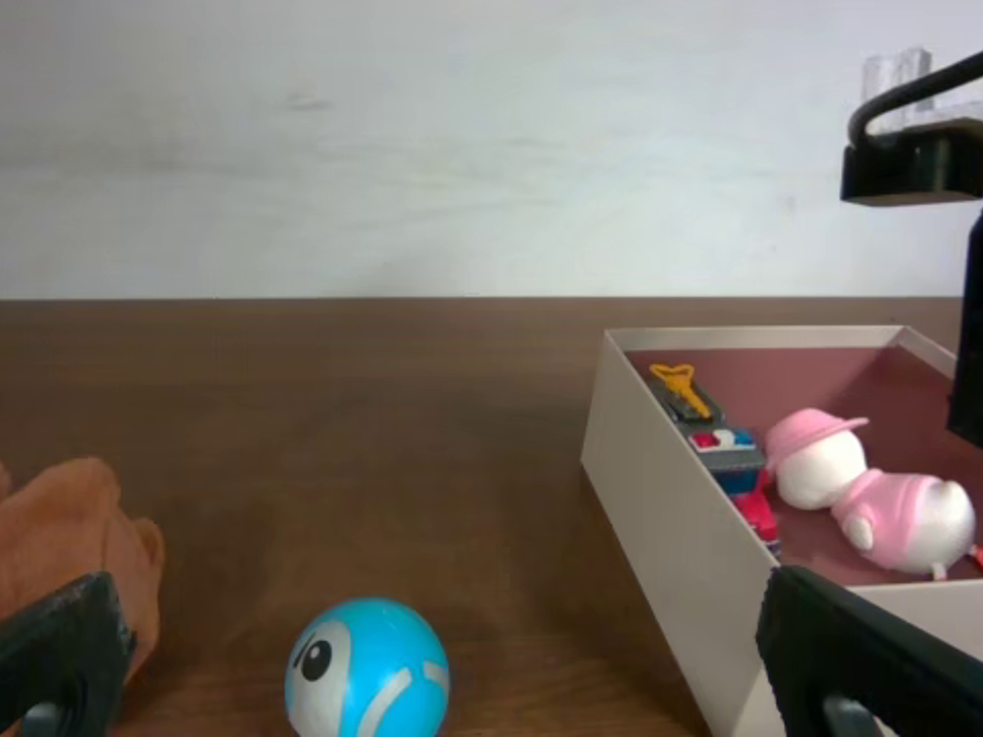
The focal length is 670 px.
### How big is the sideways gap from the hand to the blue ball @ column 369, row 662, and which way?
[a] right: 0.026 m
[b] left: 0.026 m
[b] left: 0.026 m

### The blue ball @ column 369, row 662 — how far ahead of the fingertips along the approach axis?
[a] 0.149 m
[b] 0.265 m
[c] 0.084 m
[c] 0.084 m

